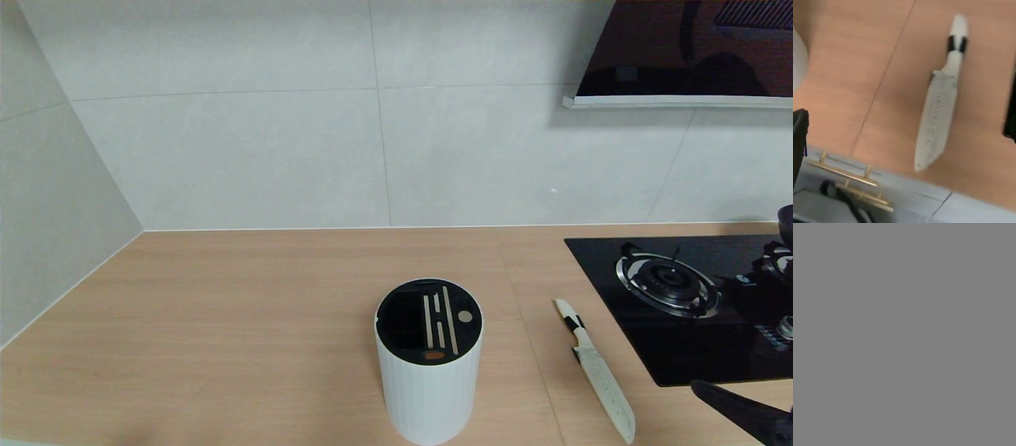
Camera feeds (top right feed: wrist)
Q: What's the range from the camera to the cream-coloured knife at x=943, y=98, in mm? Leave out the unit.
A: 390
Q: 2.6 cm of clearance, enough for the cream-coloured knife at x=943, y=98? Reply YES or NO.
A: NO
